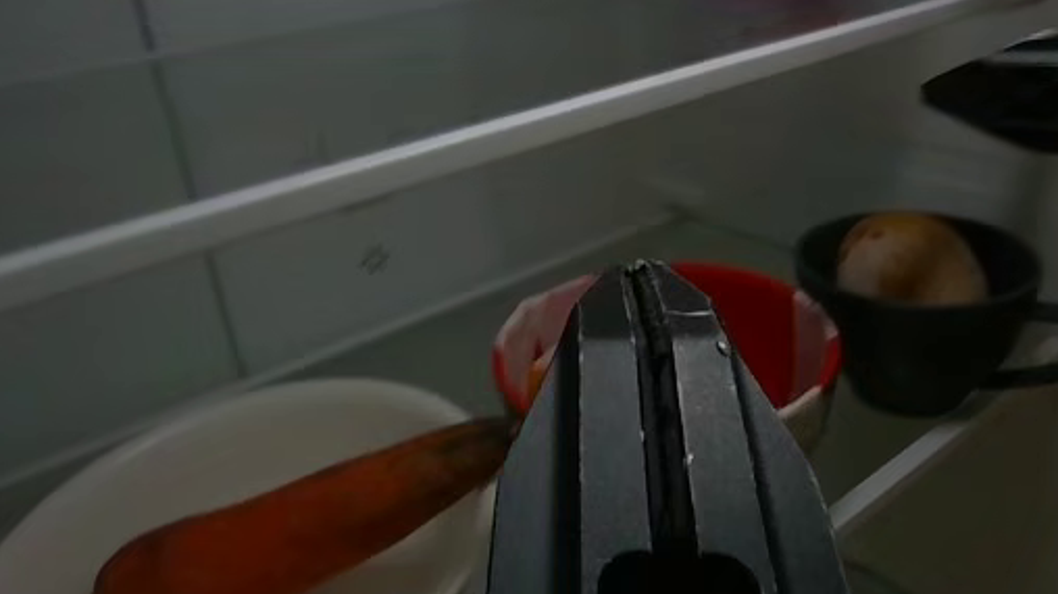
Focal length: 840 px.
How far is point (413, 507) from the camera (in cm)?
25.5
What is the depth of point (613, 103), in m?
0.216
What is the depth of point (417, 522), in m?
0.258
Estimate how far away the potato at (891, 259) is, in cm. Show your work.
Actual span ≈ 5.8 cm
Opposite edges: (838, 259), (977, 259)
Span in the image = 977 − 838 = 139 px
Depth = focal length × actual span ÷ span in the image = 840 × 5.8 ÷ 139 = 35.1 cm
